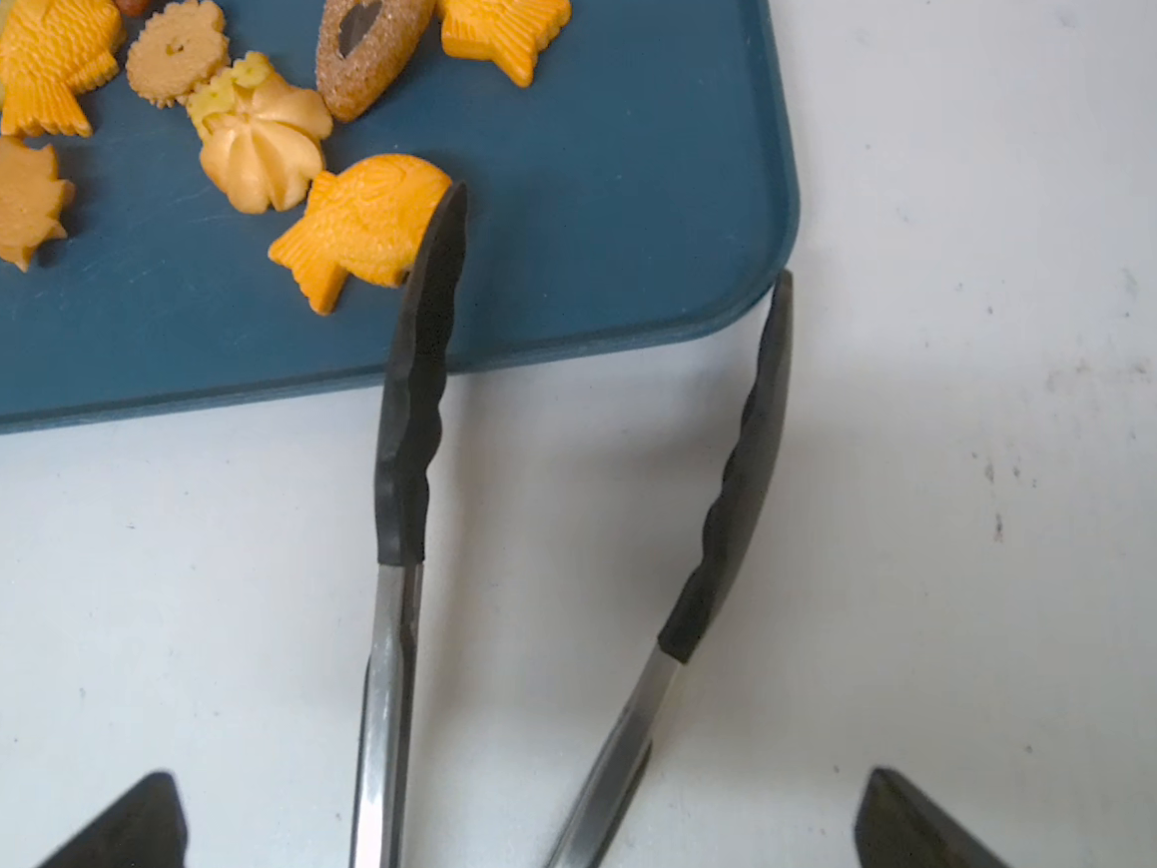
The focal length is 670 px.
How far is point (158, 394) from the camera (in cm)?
22.4
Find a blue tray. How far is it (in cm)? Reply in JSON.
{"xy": [626, 282], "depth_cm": 20.2}
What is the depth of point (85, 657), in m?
0.209
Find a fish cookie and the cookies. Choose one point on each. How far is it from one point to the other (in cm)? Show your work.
Fish cookie: at (354, 227), depth ≈ 21.1 cm
Cookies: at (264, 154), depth ≈ 22.5 cm
Offset across the image ≈ 4.3 cm
Depth offset = 22.5 - 21.1 = 1.4 cm
Total distance = √(offset across the image² + depth offset²) = √(4.3² + 1.4²) = 4.5 cm
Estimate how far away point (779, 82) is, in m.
0.205
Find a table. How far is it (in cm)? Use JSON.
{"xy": [1091, 466], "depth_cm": 16.8}
